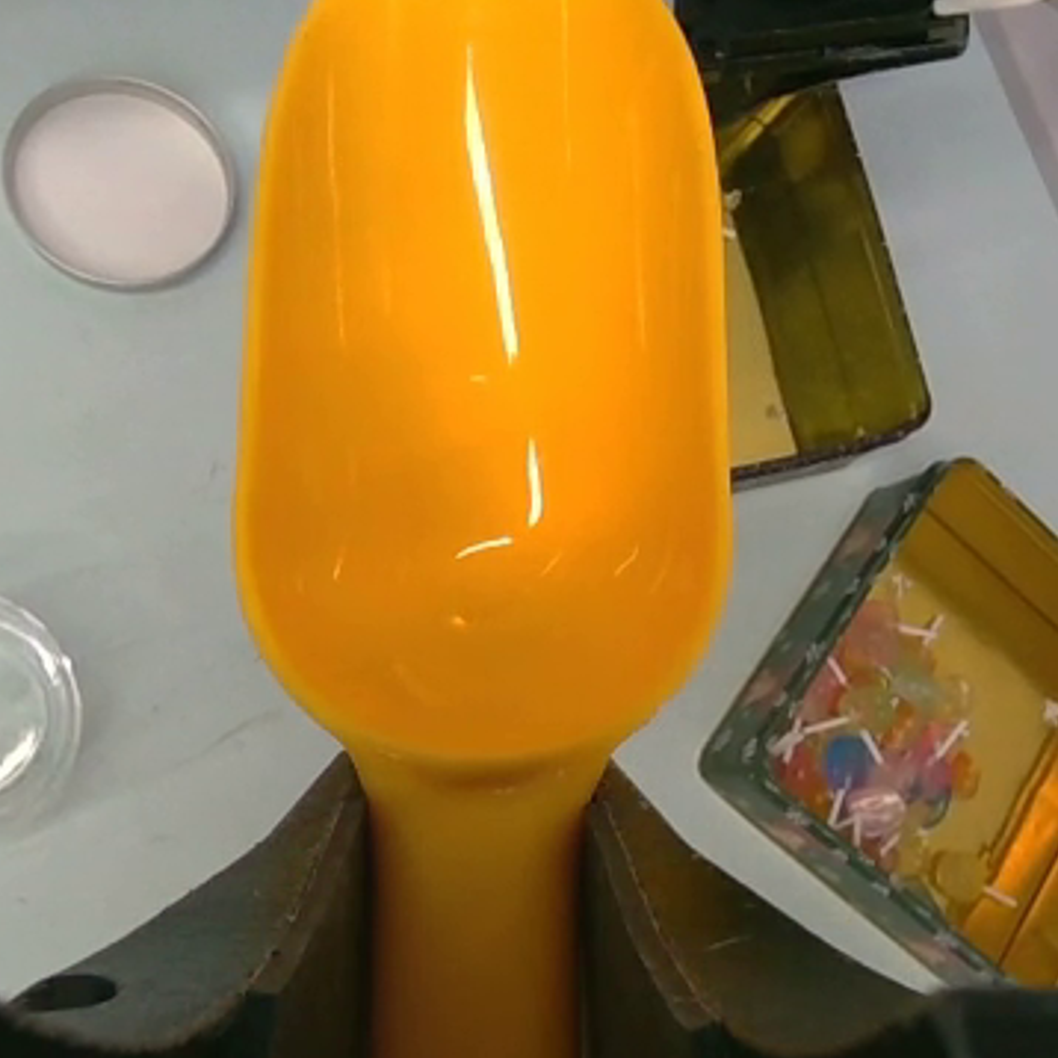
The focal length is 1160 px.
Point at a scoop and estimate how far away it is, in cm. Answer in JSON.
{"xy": [483, 465], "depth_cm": 13.0}
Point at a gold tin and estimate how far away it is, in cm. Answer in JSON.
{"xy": [961, 737], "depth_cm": 49.9}
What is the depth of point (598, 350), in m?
0.135
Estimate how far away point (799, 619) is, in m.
0.492
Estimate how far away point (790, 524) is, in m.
0.513
